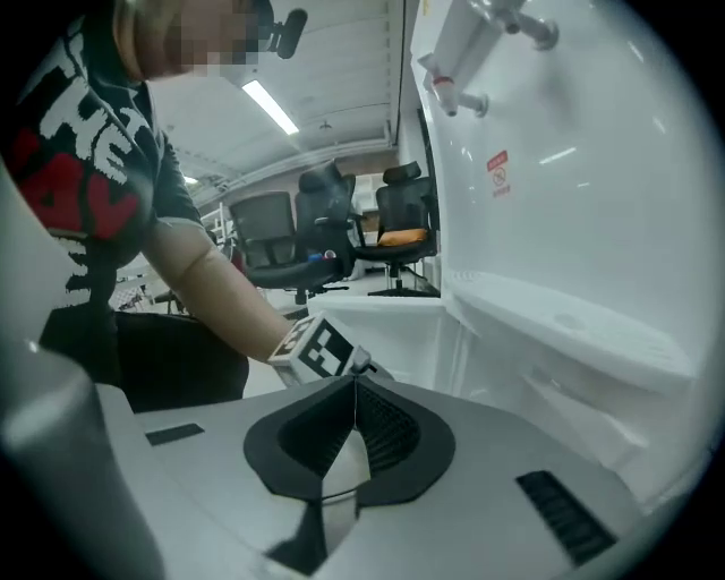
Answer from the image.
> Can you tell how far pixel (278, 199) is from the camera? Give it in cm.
Pixel (278, 199) sits 104.6 cm from the camera.
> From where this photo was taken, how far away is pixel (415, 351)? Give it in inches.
The camera sees pixel (415, 351) at a depth of 12.2 in.
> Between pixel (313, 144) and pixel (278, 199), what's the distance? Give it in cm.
Pixel (278, 199) lies at a distance from pixel (313, 144) of about 290.3 cm.
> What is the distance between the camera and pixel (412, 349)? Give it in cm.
Looking through the camera, pixel (412, 349) is about 30.9 cm away.
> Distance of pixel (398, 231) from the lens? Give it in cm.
Along the camera's viewing axis, pixel (398, 231) is 131.3 cm out.
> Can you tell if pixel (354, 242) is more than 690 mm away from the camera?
yes
